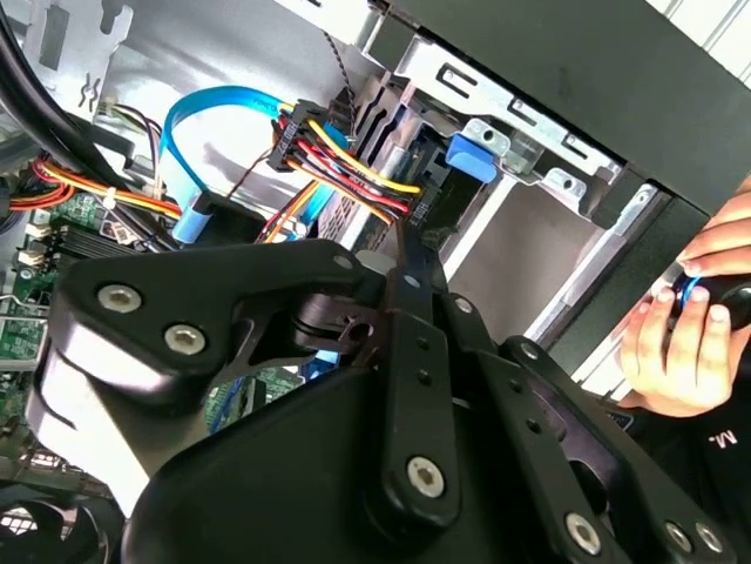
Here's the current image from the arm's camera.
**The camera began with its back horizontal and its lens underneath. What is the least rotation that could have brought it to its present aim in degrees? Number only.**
31

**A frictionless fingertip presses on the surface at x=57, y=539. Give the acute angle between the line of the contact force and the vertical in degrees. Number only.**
78

